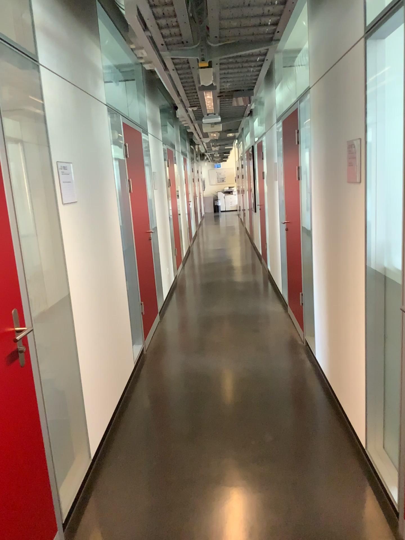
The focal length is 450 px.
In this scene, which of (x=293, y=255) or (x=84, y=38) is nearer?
(x=84, y=38)

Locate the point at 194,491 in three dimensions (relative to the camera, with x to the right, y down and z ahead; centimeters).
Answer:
(-4, 116, 228)

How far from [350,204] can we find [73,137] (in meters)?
1.59

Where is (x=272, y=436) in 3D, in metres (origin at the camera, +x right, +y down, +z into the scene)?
(0.43, 1.05, 2.71)

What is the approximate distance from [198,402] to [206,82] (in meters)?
2.33

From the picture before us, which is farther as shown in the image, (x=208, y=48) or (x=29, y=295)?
(x=208, y=48)

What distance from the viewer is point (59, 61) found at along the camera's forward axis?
2367mm

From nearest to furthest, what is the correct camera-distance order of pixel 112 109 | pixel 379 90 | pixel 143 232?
pixel 379 90 < pixel 112 109 < pixel 143 232

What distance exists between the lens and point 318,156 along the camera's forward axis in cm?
297

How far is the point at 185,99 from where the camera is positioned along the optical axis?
4031 mm

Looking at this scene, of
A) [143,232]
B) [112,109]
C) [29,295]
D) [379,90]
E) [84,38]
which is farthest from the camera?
[143,232]

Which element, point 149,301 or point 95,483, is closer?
point 95,483

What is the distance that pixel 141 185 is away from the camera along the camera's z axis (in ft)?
14.8

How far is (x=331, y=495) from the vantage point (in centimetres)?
218

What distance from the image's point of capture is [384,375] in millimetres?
2219

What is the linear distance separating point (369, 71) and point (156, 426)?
2.39 metres

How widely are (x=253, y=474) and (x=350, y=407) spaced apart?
711 millimetres

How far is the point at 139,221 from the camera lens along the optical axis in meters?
4.41

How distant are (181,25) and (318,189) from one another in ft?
4.41

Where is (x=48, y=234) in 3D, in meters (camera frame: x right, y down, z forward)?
(-0.73, -0.14, 2.13)

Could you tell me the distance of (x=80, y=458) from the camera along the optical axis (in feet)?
7.81

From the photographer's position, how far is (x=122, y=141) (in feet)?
12.4

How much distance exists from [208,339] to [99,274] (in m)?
1.88
